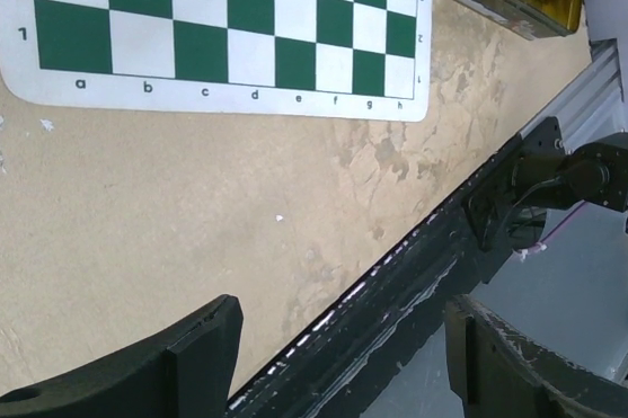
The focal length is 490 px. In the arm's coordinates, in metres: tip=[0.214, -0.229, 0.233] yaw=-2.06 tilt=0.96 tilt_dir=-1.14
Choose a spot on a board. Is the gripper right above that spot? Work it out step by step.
Board: pixel (159, 29)
Going straight down, the gripper lands at: (137, 229)
Error right in the picture: about 0.016 m
Error up in the picture: about 0.126 m
Picture right, in the arm's axes = (cos(yaw), sin(yaw)) = (cos(-2.06), sin(-2.06)) = (-0.470, -0.883)
Picture up, in the arm's axes = (-sin(yaw), cos(yaw)) = (0.883, -0.470)
Move = error right * picture right + error up * picture up = 0.016 * (-0.470, -0.883) + 0.126 * (0.883, -0.470) = (0.104, -0.073) m
New position = tip + move = (0.214, -0.229) + (0.104, -0.073) = (0.318, -0.302) m
Length of the move = sqrt(0.104^2 + (-0.073)^2) = 0.127 m
Lined up (within 0.02 m)? 0.127 >= 0.02, so no
